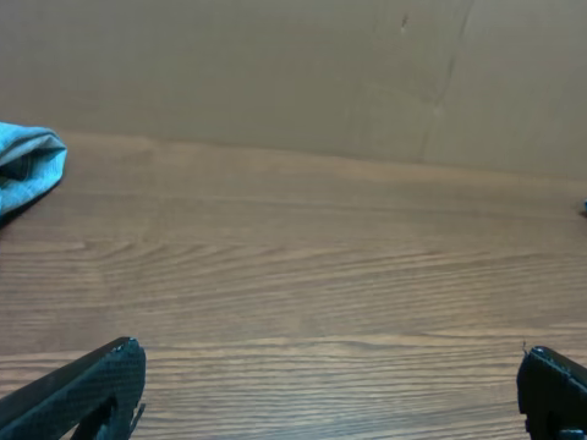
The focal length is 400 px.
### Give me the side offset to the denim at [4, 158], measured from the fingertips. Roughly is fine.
Left: 28 centimeters

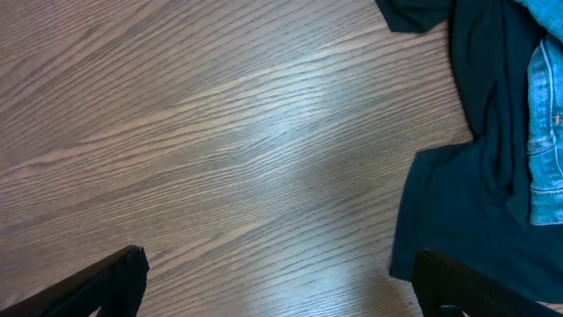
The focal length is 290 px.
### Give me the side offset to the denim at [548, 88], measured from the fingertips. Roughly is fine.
Right: 22 centimeters

